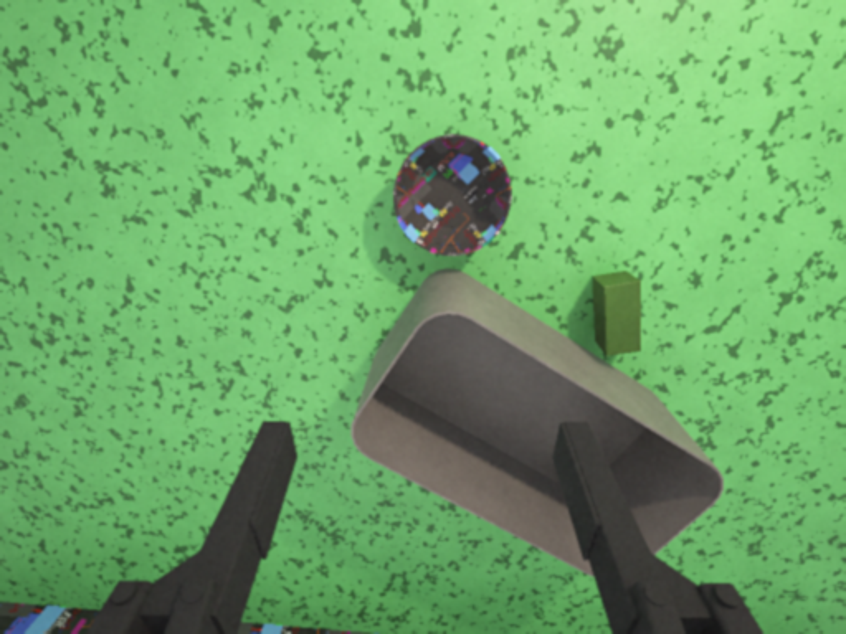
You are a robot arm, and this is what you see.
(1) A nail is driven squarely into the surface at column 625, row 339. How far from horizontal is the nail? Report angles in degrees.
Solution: 90
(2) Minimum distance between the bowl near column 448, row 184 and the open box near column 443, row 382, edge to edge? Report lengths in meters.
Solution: 0.02
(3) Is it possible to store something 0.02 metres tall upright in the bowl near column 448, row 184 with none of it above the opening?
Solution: yep
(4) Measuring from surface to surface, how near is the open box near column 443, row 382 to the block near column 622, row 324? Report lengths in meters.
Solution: 0.01
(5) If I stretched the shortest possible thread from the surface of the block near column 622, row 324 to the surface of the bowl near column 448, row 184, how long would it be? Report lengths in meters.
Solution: 0.10
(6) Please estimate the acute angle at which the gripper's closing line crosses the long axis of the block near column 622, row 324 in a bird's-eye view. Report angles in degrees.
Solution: 80
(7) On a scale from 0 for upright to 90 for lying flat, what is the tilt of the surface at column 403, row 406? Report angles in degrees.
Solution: 1
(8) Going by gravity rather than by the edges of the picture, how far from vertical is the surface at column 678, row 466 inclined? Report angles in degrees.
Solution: 0
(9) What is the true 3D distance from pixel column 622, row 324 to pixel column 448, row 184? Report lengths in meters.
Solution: 0.20
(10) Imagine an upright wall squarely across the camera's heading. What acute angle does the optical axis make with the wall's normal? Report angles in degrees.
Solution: 68
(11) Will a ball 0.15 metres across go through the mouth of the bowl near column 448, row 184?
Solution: nope
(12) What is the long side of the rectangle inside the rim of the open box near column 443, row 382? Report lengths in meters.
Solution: 0.28
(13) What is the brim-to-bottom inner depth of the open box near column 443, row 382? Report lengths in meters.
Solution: 0.11
